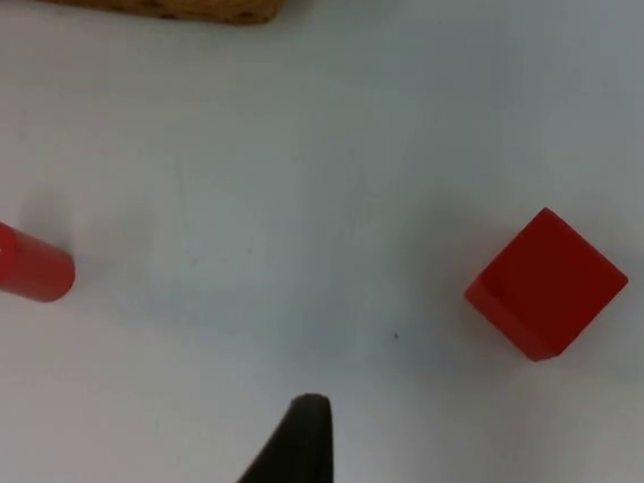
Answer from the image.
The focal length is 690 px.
The 3D distance between the red cube at [547, 284] and the red cylinder at [32, 267] comes to twenty-four centimetres.
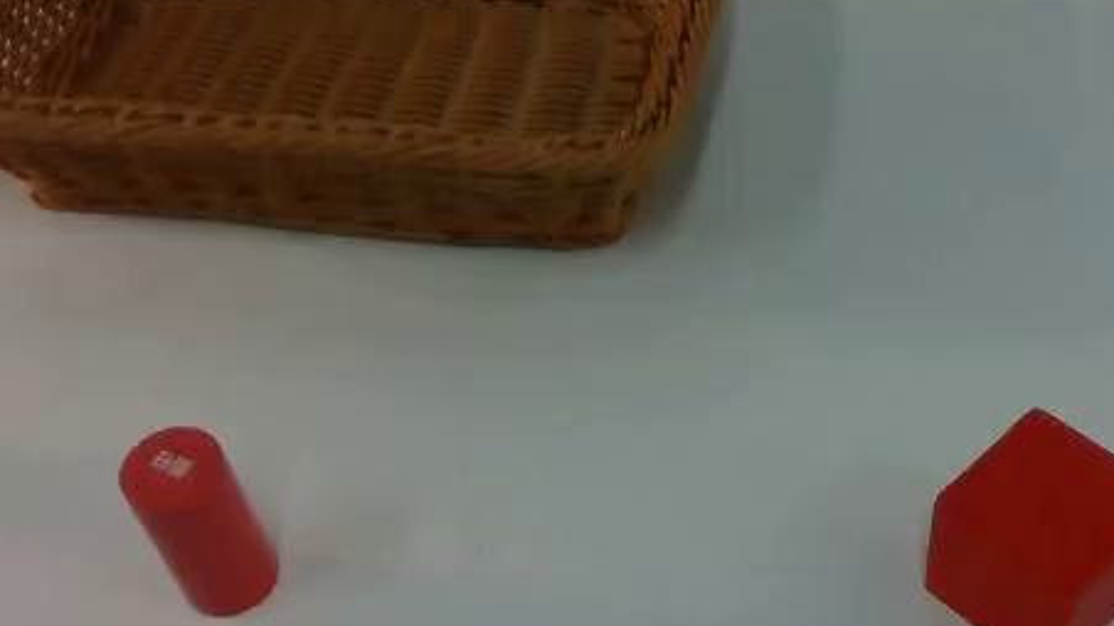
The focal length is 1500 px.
The 3D distance between the red cylinder at [198, 518] and the red cube at [1046, 543] comes to twenty-four centimetres.
